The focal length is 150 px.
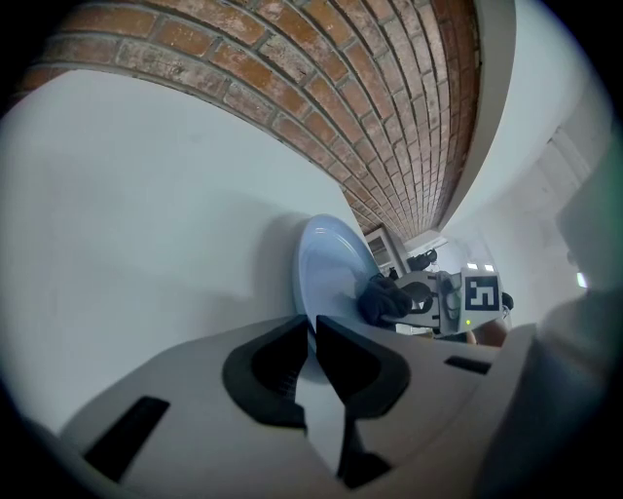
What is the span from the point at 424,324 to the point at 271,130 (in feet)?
1.63

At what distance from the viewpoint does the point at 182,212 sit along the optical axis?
105 mm

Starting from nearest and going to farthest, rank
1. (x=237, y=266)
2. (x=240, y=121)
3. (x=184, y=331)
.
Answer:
(x=184, y=331) → (x=237, y=266) → (x=240, y=121)

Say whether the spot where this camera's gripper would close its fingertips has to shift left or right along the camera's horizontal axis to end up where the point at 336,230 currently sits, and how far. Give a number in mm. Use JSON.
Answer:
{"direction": "right", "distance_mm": 36}

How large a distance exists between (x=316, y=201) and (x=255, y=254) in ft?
0.71

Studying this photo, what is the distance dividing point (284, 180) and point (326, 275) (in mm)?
187

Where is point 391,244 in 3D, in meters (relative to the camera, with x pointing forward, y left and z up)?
(1.056, -0.629, 0.016)

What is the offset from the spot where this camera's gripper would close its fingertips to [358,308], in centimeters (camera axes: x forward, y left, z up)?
(10.5, -6.8, -4.4)

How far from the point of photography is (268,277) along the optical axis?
0.491 feet

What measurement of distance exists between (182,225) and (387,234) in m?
1.21

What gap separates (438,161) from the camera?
552mm

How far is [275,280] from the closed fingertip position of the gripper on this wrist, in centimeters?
6.6

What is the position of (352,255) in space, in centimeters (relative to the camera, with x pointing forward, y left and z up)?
(26.8, -7.9, -1.8)

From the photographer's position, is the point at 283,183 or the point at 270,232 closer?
the point at 270,232

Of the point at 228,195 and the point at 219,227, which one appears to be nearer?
the point at 219,227

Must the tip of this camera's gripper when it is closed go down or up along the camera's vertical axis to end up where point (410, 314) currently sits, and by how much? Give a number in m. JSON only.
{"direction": "down", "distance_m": 0.053}

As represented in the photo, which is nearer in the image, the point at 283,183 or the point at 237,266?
the point at 237,266

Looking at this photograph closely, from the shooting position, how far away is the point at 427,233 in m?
2.06

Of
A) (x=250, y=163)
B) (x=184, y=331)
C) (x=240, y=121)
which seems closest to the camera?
(x=184, y=331)

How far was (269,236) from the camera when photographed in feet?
0.58

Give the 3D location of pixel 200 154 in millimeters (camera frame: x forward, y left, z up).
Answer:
(140, 136, 114)

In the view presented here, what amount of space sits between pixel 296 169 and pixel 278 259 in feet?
0.82

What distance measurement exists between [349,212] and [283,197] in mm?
291

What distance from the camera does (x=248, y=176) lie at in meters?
0.19

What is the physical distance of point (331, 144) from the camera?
38.4cm

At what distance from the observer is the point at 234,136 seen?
0.20m

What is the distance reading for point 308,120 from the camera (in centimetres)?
30.0
